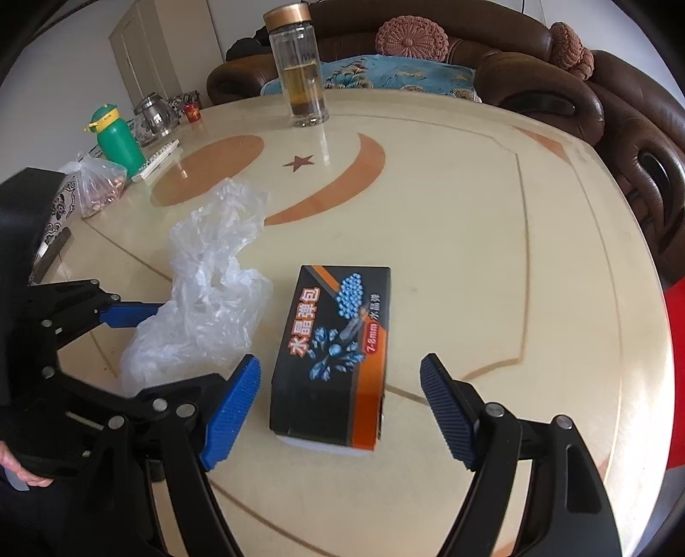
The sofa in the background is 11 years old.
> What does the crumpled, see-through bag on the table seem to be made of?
It seems to be made of thin, clear plastic.
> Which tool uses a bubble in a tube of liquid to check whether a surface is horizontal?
A spirit level uses a bubble in liquid to show whether a surface is horizontal.
> which is nearer, the black box at (332,355) or the point at (471,239)
the black box
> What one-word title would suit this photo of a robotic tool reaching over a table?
Gripper
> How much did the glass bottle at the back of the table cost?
Can't tell from the photo
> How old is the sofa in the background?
11 years old
> Judge whether the surface at (486,132) lies more than 0.51 m away from the camera. True or false?
false
